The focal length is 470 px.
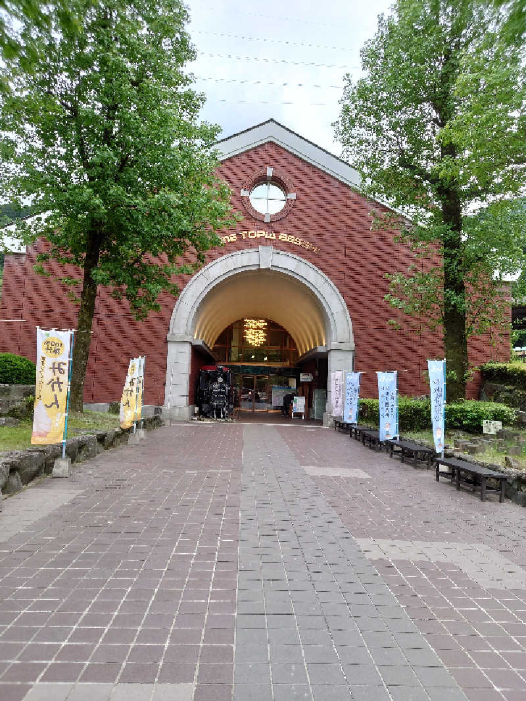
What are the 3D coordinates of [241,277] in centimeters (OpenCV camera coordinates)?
(-110, -373, 2400)

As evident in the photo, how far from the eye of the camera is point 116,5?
11.7 feet

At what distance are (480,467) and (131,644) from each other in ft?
24.1

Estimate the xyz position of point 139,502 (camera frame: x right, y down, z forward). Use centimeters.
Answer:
(-176, 217, 667)

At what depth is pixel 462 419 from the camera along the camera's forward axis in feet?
45.9

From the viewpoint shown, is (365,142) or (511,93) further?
(365,142)

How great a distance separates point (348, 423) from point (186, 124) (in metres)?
12.0

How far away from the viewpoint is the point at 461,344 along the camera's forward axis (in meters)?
15.2

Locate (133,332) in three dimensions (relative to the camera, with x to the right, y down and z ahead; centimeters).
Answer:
(-611, -85, 2198)

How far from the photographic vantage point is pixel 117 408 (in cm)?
2000

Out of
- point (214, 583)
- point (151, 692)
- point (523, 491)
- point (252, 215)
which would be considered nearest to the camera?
point (151, 692)

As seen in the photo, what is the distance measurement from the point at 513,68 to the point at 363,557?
8.65 m

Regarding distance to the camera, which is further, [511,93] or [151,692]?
[511,93]

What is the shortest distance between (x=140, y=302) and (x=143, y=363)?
211cm

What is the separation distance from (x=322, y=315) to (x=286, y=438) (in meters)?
8.83

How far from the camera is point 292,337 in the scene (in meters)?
36.0

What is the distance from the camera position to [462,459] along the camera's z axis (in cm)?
1005

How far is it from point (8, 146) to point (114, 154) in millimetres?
2880

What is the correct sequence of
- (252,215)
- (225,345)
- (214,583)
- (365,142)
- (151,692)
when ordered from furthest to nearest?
(225,345) > (252,215) > (365,142) > (214,583) > (151,692)

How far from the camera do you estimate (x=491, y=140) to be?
951 cm

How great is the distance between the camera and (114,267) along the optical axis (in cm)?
1374

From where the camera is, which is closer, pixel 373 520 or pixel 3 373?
pixel 373 520

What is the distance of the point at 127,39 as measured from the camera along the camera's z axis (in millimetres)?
11508
